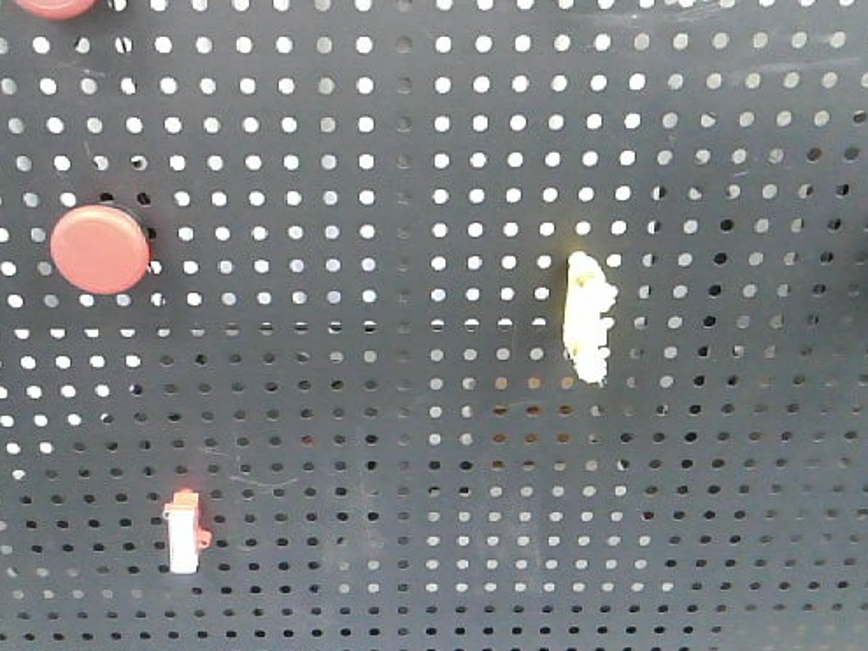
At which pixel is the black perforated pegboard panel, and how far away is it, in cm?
(367, 162), 36.5 cm
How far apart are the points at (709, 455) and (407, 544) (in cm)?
16.1
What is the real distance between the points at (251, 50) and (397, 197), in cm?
8.4
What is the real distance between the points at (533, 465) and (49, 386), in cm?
23.8
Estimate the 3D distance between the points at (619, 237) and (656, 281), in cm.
2.9
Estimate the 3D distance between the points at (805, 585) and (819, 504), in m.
0.055
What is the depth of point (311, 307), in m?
0.395
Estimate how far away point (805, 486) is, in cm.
44.5
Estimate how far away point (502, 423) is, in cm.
42.4
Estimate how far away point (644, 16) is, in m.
0.342
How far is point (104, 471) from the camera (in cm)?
43.1
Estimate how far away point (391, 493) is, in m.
0.442
